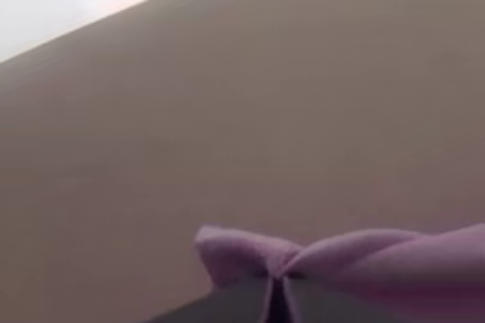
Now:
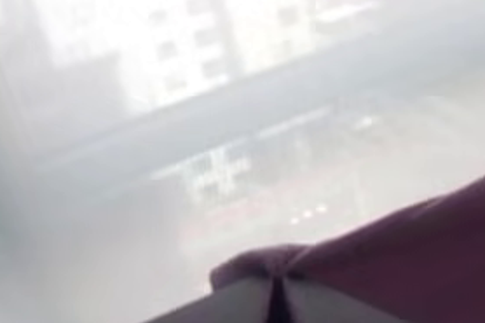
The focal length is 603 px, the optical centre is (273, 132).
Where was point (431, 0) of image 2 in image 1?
out of view
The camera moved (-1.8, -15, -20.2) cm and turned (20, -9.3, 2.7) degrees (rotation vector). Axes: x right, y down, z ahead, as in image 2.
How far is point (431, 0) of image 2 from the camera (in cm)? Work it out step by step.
In image 1: out of view, so can't triangulate
Estimated depth ≈ 79.6 cm
